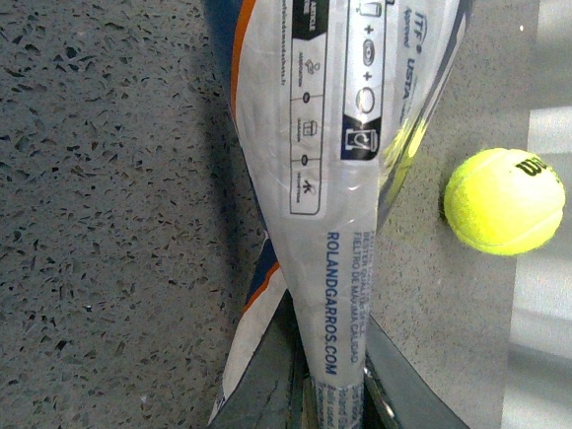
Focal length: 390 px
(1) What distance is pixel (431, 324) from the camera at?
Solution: 26.6 cm
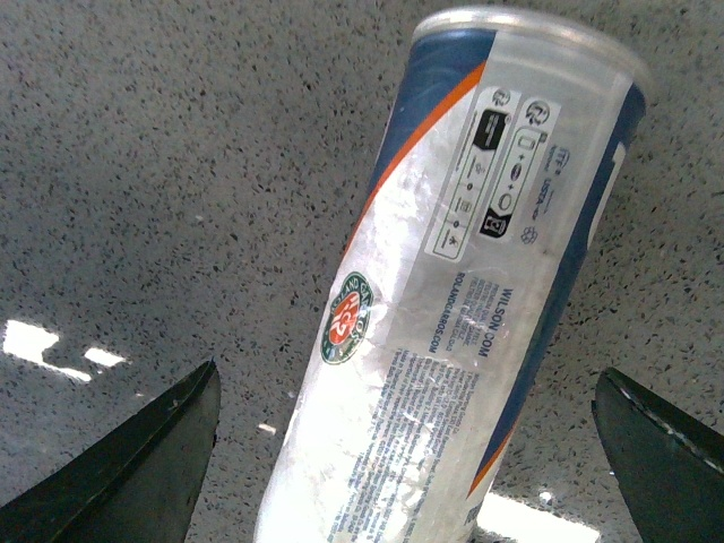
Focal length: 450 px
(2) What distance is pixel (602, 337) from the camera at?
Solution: 17.9 cm
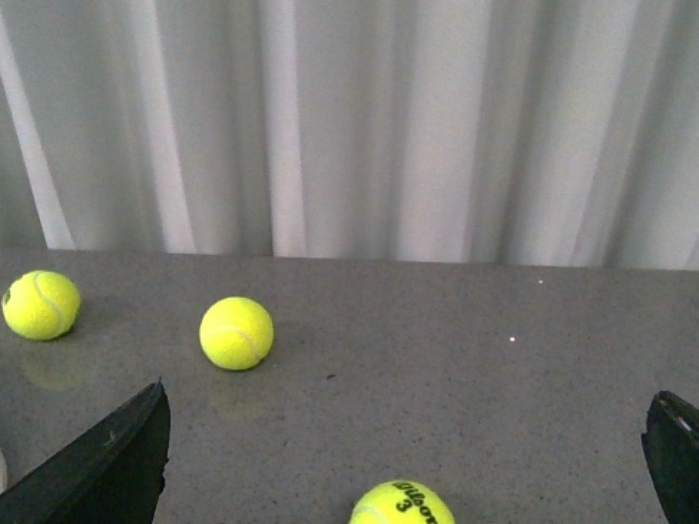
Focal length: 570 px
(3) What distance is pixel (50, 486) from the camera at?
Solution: 7.2 cm
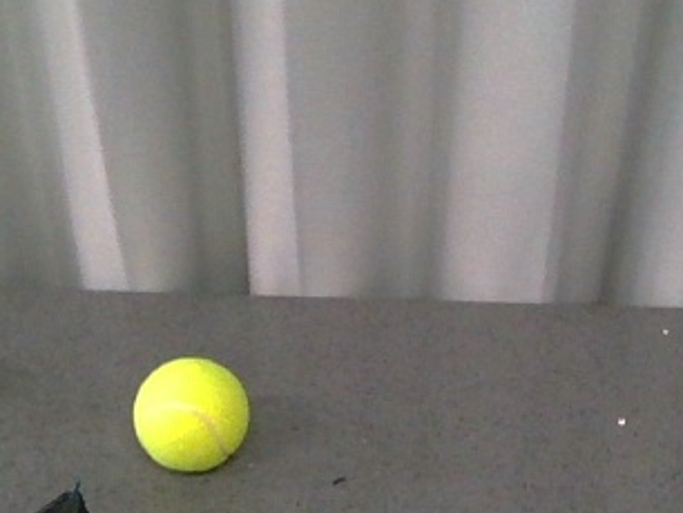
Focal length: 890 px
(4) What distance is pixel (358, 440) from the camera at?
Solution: 55.4 cm
